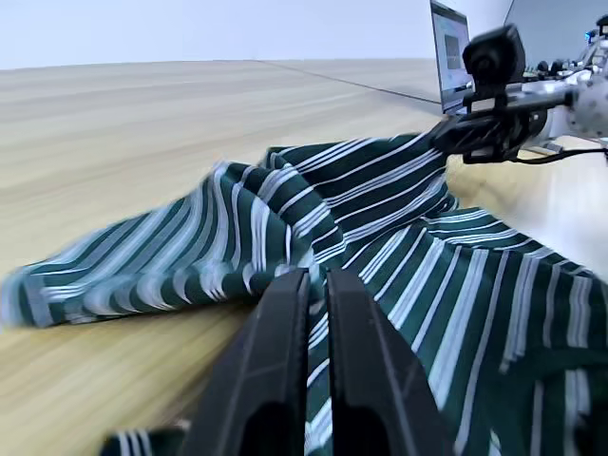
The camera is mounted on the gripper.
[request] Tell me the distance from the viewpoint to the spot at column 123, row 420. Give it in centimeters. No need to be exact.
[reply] 14 cm
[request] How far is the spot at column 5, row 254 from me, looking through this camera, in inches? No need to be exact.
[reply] 8 in
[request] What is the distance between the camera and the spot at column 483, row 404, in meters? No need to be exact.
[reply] 0.15 m
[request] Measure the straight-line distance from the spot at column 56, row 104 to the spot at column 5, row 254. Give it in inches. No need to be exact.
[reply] 14 in
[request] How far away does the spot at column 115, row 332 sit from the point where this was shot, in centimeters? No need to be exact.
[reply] 17 cm
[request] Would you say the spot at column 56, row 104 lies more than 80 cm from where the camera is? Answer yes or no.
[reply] No
